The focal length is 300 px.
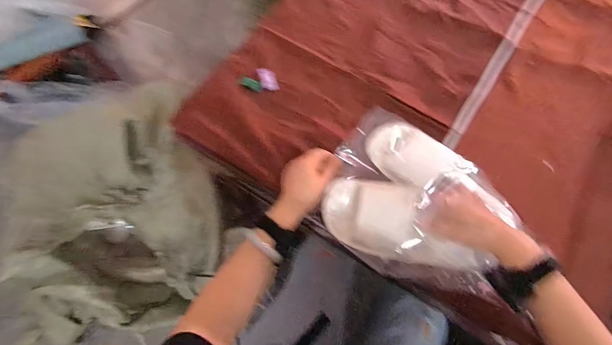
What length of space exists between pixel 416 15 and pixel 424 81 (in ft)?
0.60

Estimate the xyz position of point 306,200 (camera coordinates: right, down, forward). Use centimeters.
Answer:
(0.1, 4.4, 48.1)

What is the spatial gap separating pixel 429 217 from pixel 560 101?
0.42 m

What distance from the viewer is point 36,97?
1.20m

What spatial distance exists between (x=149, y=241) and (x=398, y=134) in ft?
2.21

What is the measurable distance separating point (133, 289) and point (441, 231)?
790mm

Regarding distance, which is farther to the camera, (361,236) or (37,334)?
(37,334)

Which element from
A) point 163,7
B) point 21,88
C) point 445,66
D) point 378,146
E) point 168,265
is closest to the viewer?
point 378,146

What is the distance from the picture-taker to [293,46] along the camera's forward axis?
647mm

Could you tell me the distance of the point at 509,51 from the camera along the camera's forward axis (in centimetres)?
64.9

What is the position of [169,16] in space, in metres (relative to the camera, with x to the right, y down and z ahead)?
(-0.930, -1.060, 2.033)

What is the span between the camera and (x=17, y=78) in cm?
114.7

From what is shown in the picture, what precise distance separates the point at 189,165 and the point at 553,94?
2.743ft

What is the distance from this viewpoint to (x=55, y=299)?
3.441ft

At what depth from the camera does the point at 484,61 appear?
0.65m

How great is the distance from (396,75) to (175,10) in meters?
1.99

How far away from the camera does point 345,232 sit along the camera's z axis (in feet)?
1.57

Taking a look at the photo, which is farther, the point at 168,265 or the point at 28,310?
the point at 28,310

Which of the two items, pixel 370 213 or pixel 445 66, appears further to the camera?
pixel 445 66

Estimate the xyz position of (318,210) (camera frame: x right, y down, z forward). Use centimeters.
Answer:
(2.0, 6.4, 49.5)

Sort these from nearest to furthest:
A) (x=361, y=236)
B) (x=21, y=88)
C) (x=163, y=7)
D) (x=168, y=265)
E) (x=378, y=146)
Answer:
(x=361, y=236), (x=378, y=146), (x=168, y=265), (x=21, y=88), (x=163, y=7)

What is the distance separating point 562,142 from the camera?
0.57 m

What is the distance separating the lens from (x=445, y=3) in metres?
0.73
